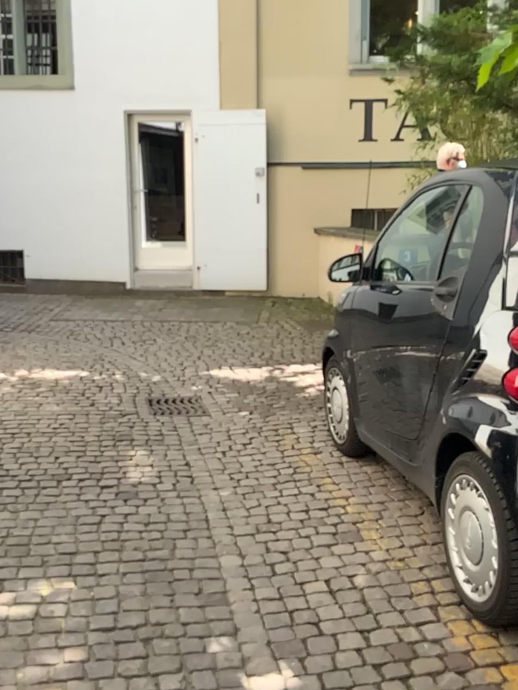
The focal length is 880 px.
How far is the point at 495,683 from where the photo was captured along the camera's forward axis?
258cm

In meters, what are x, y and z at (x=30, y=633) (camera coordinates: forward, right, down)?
(2.87, -0.74, 0.94)

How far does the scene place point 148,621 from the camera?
2.99m

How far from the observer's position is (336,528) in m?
3.79

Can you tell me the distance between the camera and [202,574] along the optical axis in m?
3.35

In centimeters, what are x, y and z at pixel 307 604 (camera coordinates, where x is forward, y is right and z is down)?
(312, 17, 92)

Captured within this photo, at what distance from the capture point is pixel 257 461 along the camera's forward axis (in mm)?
4649

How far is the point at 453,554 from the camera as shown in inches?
122

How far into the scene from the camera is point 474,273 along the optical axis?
10.3 feet

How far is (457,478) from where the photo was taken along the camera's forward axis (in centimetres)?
312

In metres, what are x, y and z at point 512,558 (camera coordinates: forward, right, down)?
(2.74, 0.79, 0.66)

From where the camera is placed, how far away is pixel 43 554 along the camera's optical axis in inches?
137
